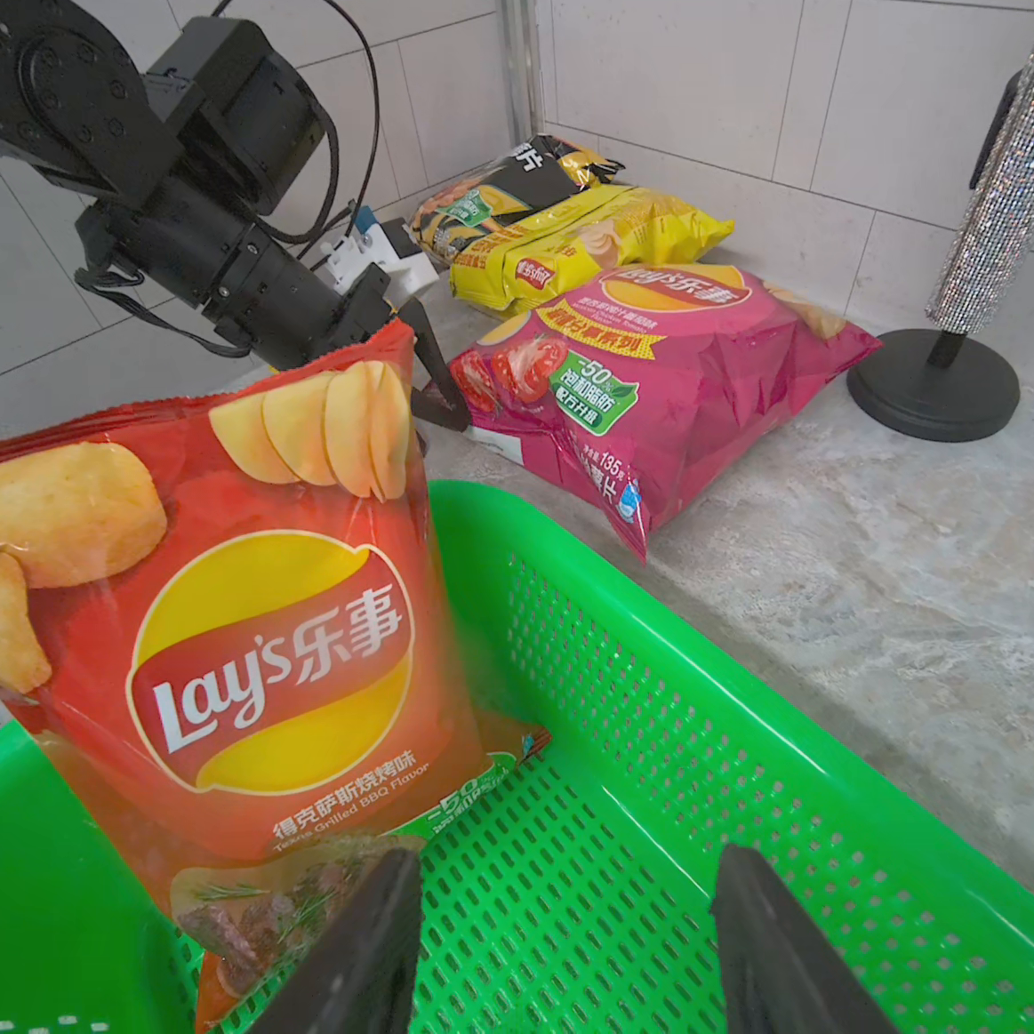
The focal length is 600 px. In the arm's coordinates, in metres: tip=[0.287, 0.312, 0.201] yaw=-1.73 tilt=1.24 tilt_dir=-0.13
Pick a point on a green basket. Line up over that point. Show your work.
Green basket: pixel (663, 706)
Spot straight below the gripper: below the image
Gap right in the image ~ 0.026 m
Gap up in the image ~ 0.084 m
Image right, in the arm's axes = (cos(yaw), sin(yaw)) = (cos(-1.73), sin(-1.73)) = (-0.159, -0.987)
Image up, in the arm's axes = (-sin(yaw), cos(yaw)) = (0.987, -0.159)
Move = gap right * image right + gap up * image up = 0.026 * (-0.159, -0.987) + 0.084 * (0.987, -0.159) = (0.079, -0.039) m
Target = tip + move = (0.287, 0.312) + (0.079, -0.039) = (0.366, 0.273) m
Length of the move = sqrt(0.079**2 + (-0.039)**2) = 0.088 m
Lined up before moving (within 0.02 m)? 0.088 >= 0.02, so no
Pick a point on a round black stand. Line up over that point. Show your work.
Round black stand: pixel (936, 391)
Spot straight below the gripper: below the image
Gap right in the image ~ 0.244 m
Gap up in the image ~ 0.333 m
Image right, in the arm's axes = (cos(yaw), sin(yaw)) = (cos(-1.73), sin(-1.73)) = (-0.159, -0.987)
Image up, in the arm's axes = (-sin(yaw), cos(yaw)) = (0.987, -0.159)
Move = gap right * image right + gap up * image up = 0.244 * (-0.159, -0.987) + 0.333 * (0.987, -0.159) = (0.290, -0.294) m
Target = tip + move = (0.287, 0.312) + (0.290, -0.294) = (0.577, 0.018) m
Length of the move = sqrt(0.290**2 + (-0.294)**2) = 0.413 m
Lined up before moving (within 0.02 m)? 0.413 >= 0.02, so no
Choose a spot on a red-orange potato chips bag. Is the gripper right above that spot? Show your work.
Red-orange potato chips bag: pixel (257, 650)
Spot straight below the gripper: below the image
Gap right in the image ~ -0.101 m
Gap up in the image ~ 0.074 m
Image right, in the arm's axes = (cos(yaw), sin(yaw)) = (cos(-1.73), sin(-1.73)) = (-0.159, -0.987)
Image up, in the arm's axes = (-sin(yaw), cos(yaw)) = (0.987, -0.159)
Move = gap right * image right + gap up * image up = -0.101 * (-0.159, -0.987) + 0.074 * (0.987, -0.159) = (0.089, 0.088) m
Target = tip + move = (0.287, 0.312) + (0.089, 0.088) = (0.376, 0.400) m
Length of the move = sqrt(0.089**2 + 0.088**2) = 0.125 m
Lined up (within 0.02 m)? 0.125 >= 0.02, so no
